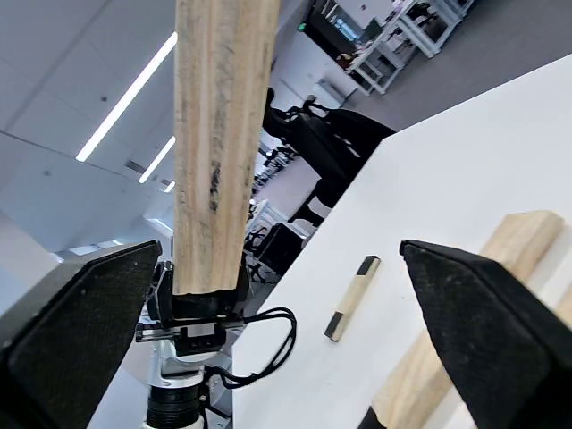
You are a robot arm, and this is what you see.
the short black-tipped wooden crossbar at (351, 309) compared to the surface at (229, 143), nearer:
The surface at (229, 143)
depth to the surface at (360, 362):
32.0 centimeters
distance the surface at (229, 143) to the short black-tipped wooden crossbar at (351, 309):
32.3 centimeters
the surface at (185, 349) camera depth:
27.1 centimeters
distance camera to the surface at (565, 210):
22.7 centimeters
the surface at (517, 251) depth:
21.7 centimeters
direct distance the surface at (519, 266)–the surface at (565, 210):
7.0 centimeters
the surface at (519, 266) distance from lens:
21.5 centimeters
